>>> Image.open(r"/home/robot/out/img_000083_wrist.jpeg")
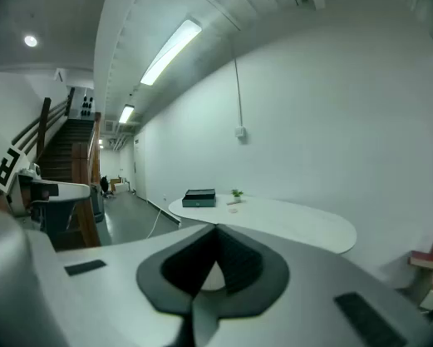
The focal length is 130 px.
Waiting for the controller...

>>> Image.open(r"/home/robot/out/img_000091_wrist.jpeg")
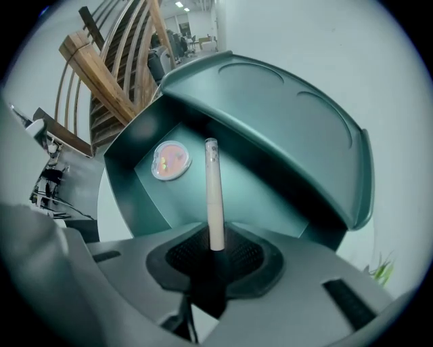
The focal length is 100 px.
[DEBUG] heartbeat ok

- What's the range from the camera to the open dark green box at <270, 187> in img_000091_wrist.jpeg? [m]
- Maybe 0.11 meters.
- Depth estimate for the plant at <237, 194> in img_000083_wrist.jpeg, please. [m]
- It's about 0.95 meters away.
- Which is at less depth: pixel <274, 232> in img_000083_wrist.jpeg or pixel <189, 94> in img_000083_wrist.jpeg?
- Pixel <274, 232> in img_000083_wrist.jpeg, it seems.
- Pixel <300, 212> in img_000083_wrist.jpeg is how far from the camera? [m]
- Somewhere near 0.65 meters.
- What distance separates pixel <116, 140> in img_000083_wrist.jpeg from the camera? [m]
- 4.47 meters, roughly.
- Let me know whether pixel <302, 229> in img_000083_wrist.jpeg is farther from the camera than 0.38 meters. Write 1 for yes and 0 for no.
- 1
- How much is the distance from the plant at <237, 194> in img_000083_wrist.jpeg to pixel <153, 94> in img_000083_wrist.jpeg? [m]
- Around 2.78 meters, point to point.
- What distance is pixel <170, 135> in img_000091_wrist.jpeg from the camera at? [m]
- About 0.14 meters from the camera.
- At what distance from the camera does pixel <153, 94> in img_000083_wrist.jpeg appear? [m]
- Looks like 2.27 meters.
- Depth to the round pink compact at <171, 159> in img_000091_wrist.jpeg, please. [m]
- I'd say 0.12 meters.
